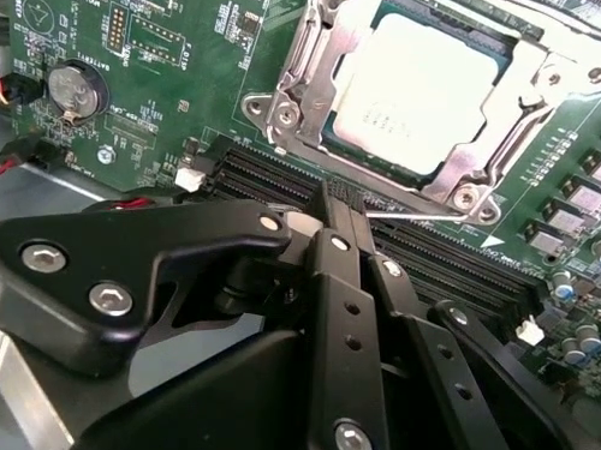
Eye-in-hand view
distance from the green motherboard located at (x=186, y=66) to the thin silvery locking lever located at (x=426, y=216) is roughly 104 millimetres
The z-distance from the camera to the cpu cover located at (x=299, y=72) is 156 millimetres.
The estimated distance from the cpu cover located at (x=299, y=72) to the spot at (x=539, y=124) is 77 millimetres.
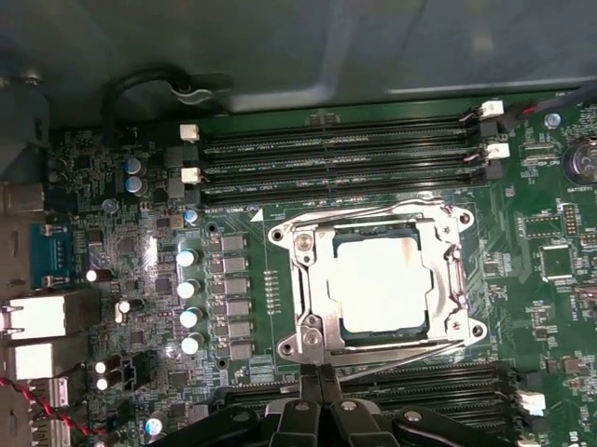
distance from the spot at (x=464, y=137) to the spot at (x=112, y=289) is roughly 189 millimetres
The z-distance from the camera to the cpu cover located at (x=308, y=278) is 176 millimetres.
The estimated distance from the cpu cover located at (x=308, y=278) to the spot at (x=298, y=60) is 97 millimetres.
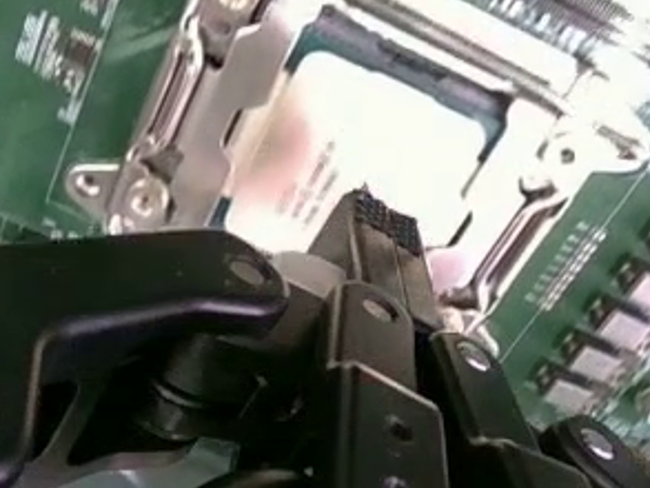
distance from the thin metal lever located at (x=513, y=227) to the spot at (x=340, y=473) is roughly 107 millimetres
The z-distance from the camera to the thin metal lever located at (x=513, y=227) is 180 millimetres.
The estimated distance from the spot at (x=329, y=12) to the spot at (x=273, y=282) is 65 millimetres.
